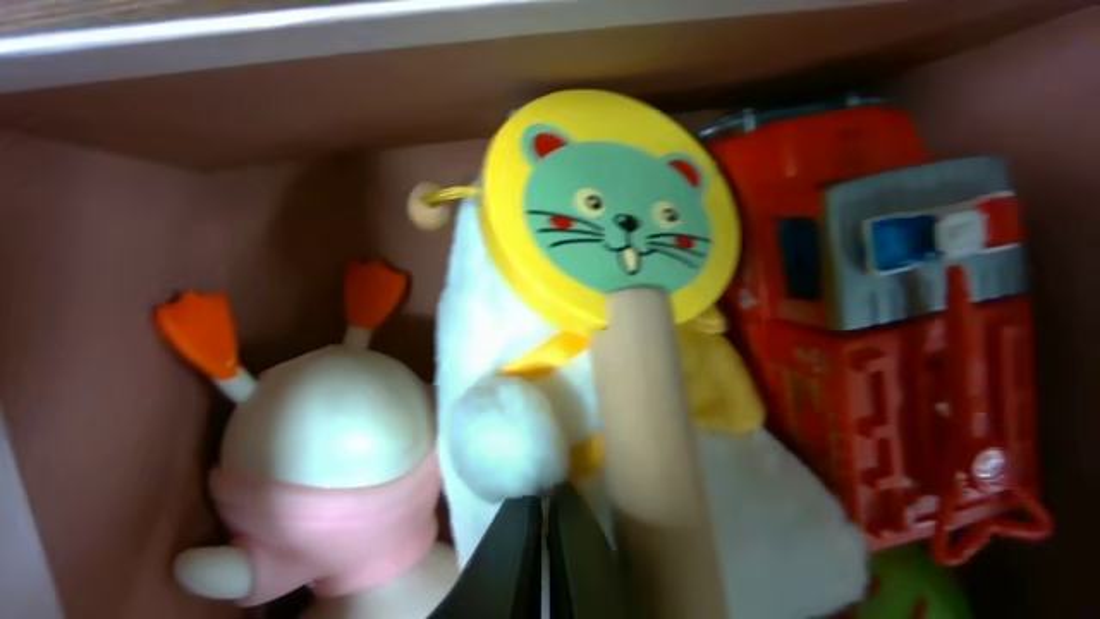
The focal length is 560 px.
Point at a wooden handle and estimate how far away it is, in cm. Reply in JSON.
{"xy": [650, 470], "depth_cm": 8.5}
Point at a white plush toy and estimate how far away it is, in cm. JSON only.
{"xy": [518, 422], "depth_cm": 9.1}
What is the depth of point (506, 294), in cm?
10.3
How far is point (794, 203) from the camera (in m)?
0.116
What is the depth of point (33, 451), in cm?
7.9
